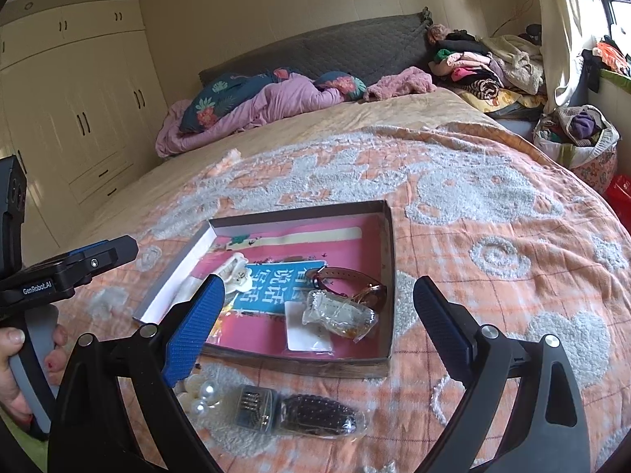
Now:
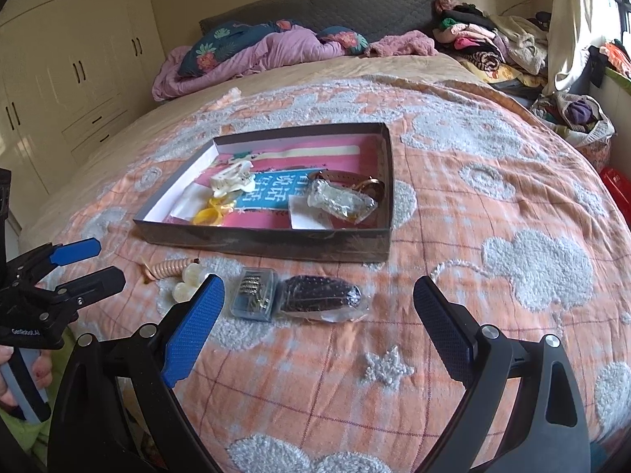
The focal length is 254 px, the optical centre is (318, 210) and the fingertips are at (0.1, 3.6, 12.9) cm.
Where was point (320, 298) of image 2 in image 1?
[316, 425]
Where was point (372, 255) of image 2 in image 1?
[373, 374]
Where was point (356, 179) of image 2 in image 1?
[357, 277]
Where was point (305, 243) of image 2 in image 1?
[304, 361]
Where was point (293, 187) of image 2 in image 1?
[290, 286]
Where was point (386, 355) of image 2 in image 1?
[383, 469]
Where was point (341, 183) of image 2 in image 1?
[341, 283]
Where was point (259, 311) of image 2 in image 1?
[260, 428]
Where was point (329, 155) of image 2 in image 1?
[329, 241]
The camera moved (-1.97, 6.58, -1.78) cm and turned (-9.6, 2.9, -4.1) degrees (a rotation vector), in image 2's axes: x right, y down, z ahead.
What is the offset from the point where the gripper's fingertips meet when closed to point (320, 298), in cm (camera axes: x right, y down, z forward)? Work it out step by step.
Match in image 1: (316, 425)
Lens distortion: too large to triangulate
Depth by eye ≈ 17.6 cm
Right of the camera ≈ 0.1 cm
Down from the camera ≈ 6.3 cm
Offset = (right, down, depth) - fingertips = (0.1, 6.3, 17.6) - (0.1, 3.6, 12.9) = (0.0, 2.7, 4.7) cm
Between the fingers? no
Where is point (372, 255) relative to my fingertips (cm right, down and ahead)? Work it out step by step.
Match in image 1: (373, 374)
Lens distortion: too large to triangulate
Depth by eye ≈ 20.8 cm
Right of the camera = (x - centre x) × depth / focal length = (372 - 318) × 20.8 / 254 = 4.4 cm
Down from the camera = (y - centre y) × depth / focal length = (255 - 210) × 20.8 / 254 = 3.7 cm
Offset = (right, down, depth) - fingertips = (4.4, 3.7, 20.8) - (0.1, 3.6, 12.9) = (4.3, 0.1, 7.9) cm
Between the fingers? no
